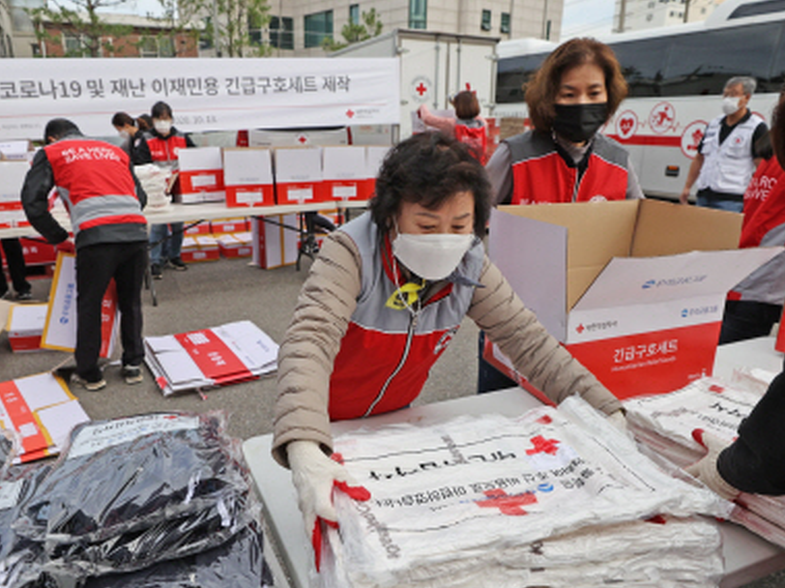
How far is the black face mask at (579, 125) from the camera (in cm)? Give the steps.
Edge pixels: (552, 122), (605, 122)
True size ≈ 19.2 cm
Apparent size = 605 − 552 = 53 px
Focal length ≈ 580 px
Distance = focal length × true size / apparent size = 580 × 19.2 / 53 = 210.1 cm
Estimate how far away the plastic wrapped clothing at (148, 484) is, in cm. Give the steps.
Edge pixels: (20, 514), (249, 478)
True size ≈ 37.1 cm
Apparent size = √((249 − 20)² + (514 − 478)²) = 232 px
Distance = focal length × true size / apparent size = 580 × 37.1 / 232 = 92.8 cm
